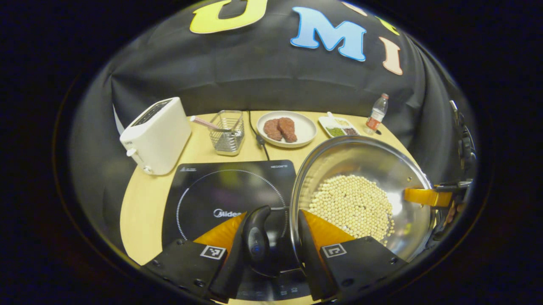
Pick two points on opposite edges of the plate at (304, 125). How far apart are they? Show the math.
True size ≈ 21.3 cm
Opposite edges: (256, 125), (316, 132)
Size in the image = √((316 - 256)² + (132 - 125)²) = 60 px
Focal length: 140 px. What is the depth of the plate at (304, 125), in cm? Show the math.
Depth = focal length × true size / size in the image = 140 × 21.3 / 60 = 49.7 cm
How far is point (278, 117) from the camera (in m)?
0.519
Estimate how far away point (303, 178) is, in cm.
14.6
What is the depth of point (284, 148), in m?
0.417
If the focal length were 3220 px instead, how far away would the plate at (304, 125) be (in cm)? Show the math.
Depth = focal length × true size / size in the image = 3220 × 21.3 / 60 = 1143.1 cm
